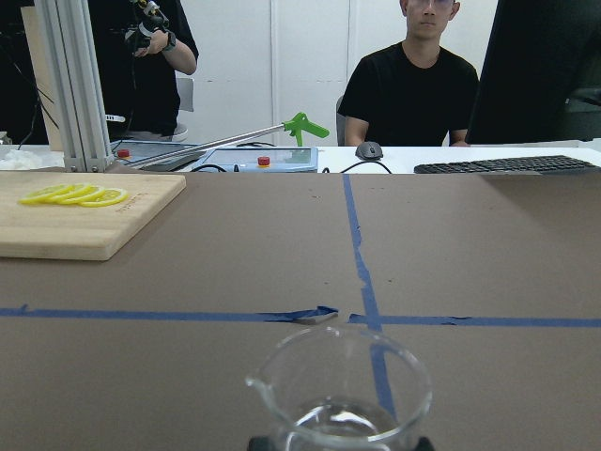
The z-distance from the camera to the cup near (341, 396) is 22.0 cm.
Point (395, 242) lies at roughly 45.0 cm from the camera.
Between point (188, 219) and point (86, 50), the one that comes first in depth is point (188, 219).
Along the camera's viewing axis, point (454, 86) is 155.6 cm out.
The distance between the lens and point (401, 333) is 30.7 cm.
The camera is separated from point (570, 157) by 114.7 cm.
Between point (188, 219) and the cup near (341, 396), the distance is 34.1 cm.
Point (412, 78) appears at a camera distance of 155.6 cm.
